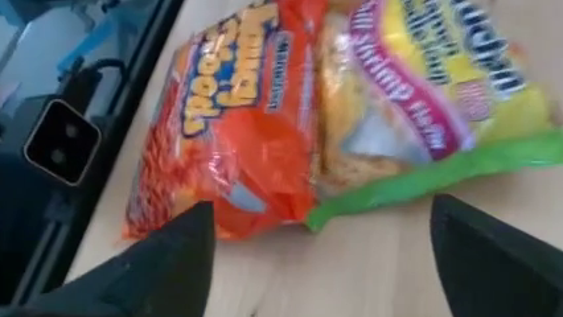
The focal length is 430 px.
Between the red-orange noodle packet located at (231, 111) and the green-pink packet located at (423, 86), which has the smaller pixel column number, counting from the image's left edge: the green-pink packet located at (423, 86) or the red-orange noodle packet located at (231, 111)? Answer: the red-orange noodle packet
Suppose the green-pink packet located at (423, 86) is pushed on its right side, camera view. Does it slide toward the red-orange noodle packet located at (231, 111)? Answer: yes
